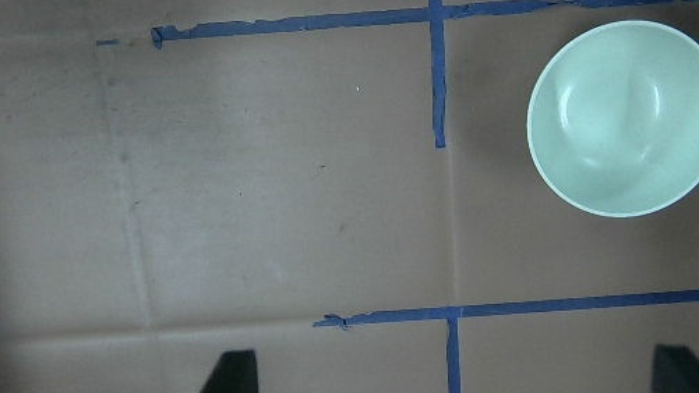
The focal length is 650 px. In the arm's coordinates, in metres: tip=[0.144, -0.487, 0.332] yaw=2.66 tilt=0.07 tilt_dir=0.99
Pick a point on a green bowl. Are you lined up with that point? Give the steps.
Green bowl: at (628, 109)
Going straight down, the gripper lands at: (423, 136)
Gap right in the picture ≈ 0.154 m
Gap up in the picture ≈ 0.018 m
Picture right, in the arm's axes = (cos(yaw), sin(yaw)) = (cos(2.66), sin(2.66)) = (-0.886, 0.463)
Picture up, in the arm's axes = (-sin(yaw), cos(yaw)) = (-0.463, -0.886)
Move = gap right * picture right + gap up * picture up = 0.154 * (-0.886, 0.463) + 0.018 * (-0.463, -0.886) = (-0.145, 0.055) m
New position = tip + move = (0.144, -0.487) + (-0.145, 0.055) = (-0.001, -0.432) m
Distance to move = sqrt((-0.145)^2 + 0.055^2) = 0.155 m
Lined up (within 0.02 m)? 0.155 >= 0.02, so no
